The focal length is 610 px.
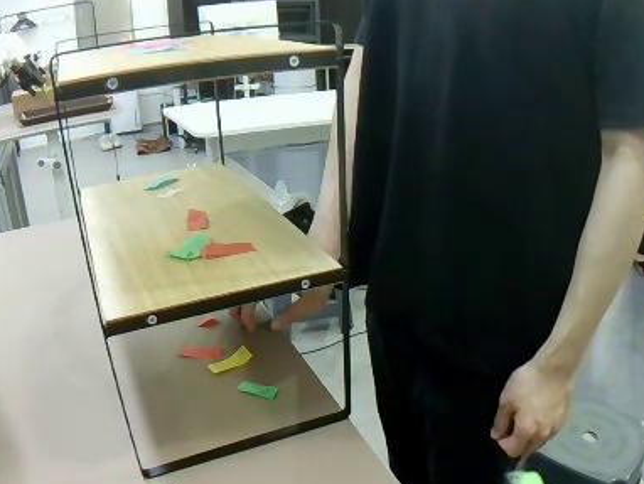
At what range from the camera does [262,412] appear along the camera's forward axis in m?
0.586

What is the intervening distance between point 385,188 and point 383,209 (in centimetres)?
2.8

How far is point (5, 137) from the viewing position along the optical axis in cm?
212.8

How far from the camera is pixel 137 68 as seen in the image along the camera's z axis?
15.01 inches

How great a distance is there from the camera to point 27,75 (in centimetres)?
234.6

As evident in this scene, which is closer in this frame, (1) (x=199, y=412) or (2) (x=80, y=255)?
(1) (x=199, y=412)

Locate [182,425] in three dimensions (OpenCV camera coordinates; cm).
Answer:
(-13.8, 17.9, 56.7)

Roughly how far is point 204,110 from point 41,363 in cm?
169.8

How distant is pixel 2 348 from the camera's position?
710mm

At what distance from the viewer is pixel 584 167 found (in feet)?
1.824

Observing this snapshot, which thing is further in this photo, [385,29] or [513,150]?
[385,29]

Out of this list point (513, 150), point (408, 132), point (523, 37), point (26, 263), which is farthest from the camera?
point (26, 263)

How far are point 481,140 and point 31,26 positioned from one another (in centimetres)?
654.7

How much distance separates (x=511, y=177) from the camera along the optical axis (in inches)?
23.36

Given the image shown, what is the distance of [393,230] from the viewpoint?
0.736m

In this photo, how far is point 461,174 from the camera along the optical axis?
0.630 metres

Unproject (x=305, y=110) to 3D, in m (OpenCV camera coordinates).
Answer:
(-0.056, -0.469, 2.127)

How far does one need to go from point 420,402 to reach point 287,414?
0.289 m

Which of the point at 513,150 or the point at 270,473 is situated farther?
the point at 513,150

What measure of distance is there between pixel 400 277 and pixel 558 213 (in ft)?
0.748

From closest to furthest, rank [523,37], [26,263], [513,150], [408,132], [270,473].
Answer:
[270,473] → [523,37] → [513,150] → [408,132] → [26,263]

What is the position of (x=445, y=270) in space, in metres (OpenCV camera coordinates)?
(0.140, 0.031, 0.679)

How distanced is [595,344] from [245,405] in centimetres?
196.4
